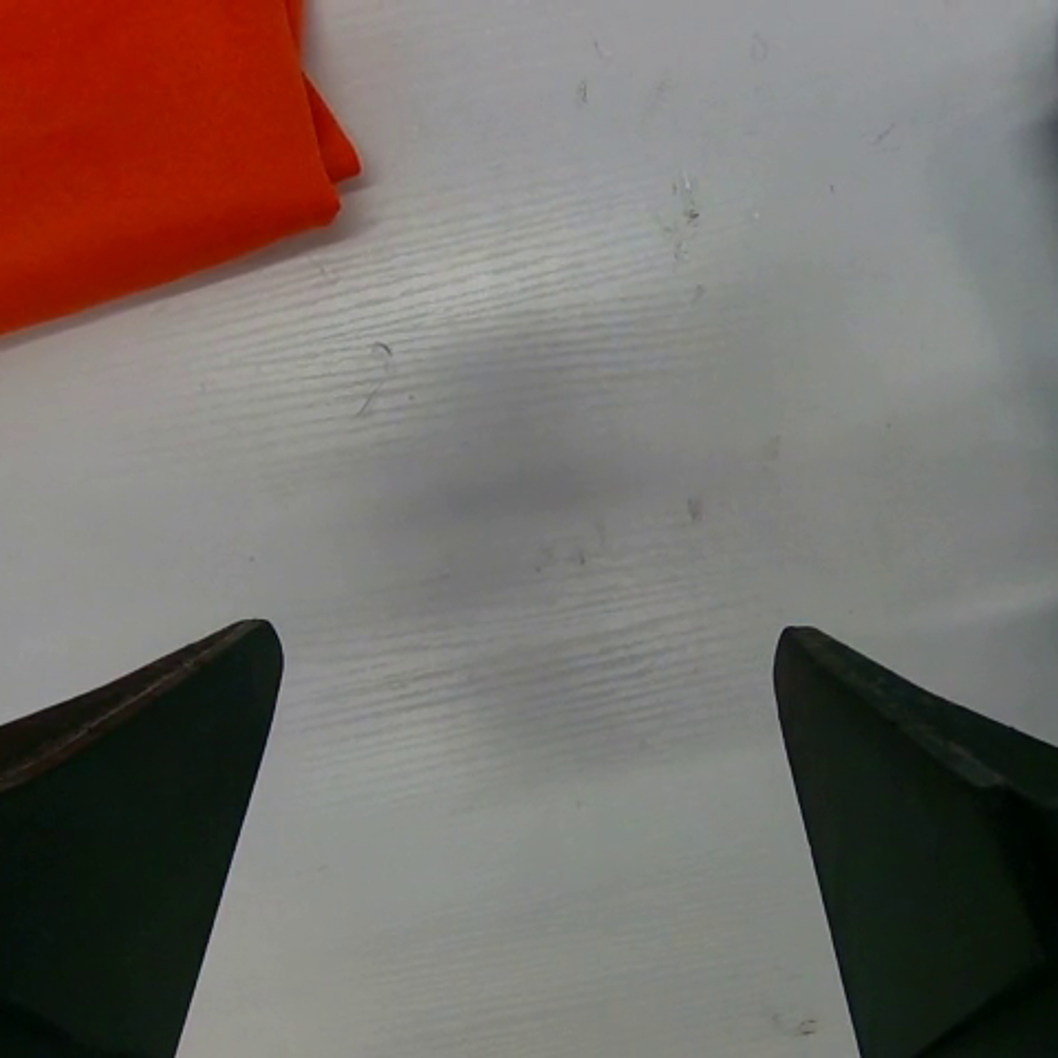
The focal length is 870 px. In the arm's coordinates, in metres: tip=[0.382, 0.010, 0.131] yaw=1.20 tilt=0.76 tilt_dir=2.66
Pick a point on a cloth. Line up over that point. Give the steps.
Cloth: pixel (69, 155)
Spot straight below the gripper: (501, 551)
Gap right in the image ≈ -0.105 m
Gap up in the image ≈ 0.101 m
Image right, in the arm's axes = (cos(yaw), sin(yaw)) = (cos(1.20), sin(1.20)) = (0.362, 0.932)
Image up, in the arm's axes = (-sin(yaw), cos(yaw)) = (-0.932, 0.362)
Move = gap right · image right + gap up · image up = -0.105 · (0.362, 0.932) + 0.101 · (-0.932, 0.362) = (-0.132, -0.061) m
Goal = tip + move = (0.382, 0.010) + (-0.132, -0.061) = (0.250, -0.051) m
Length of the move = √((-0.132)² + (-0.061)²) = 0.145 m
Already lined up (within 0.02 m)? 0.145 ≥ 0.02, so no
